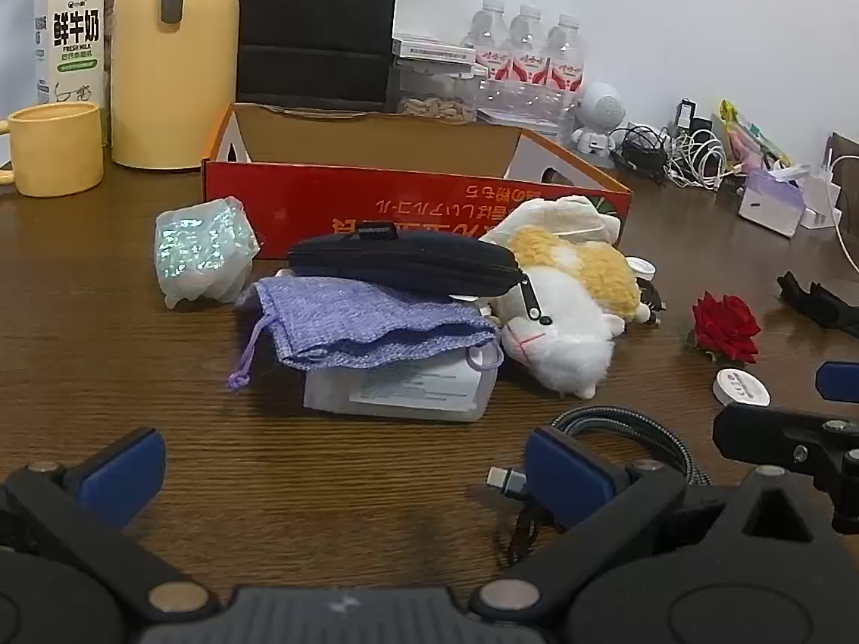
Weighing the shimmering plastic bag near (x=207, y=246) against the box near (x=304, y=177) for camera distance, the nearer is the shimmering plastic bag.
The shimmering plastic bag near (x=207, y=246) is approximately 0.058 m in width.
The range from the camera to the red rose near (x=726, y=328) is 0.318 m.
In this image, the depth of the yellow jug near (x=179, y=3) is roughly 0.464 m.
